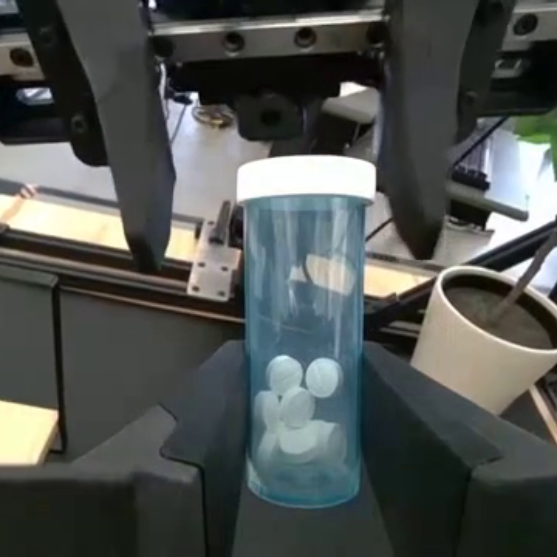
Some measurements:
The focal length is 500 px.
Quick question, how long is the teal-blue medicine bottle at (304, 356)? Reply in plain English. Looks like 6.3 cm.
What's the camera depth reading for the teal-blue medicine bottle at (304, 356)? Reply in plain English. 9.2 cm or so.
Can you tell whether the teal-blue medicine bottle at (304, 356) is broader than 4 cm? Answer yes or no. no
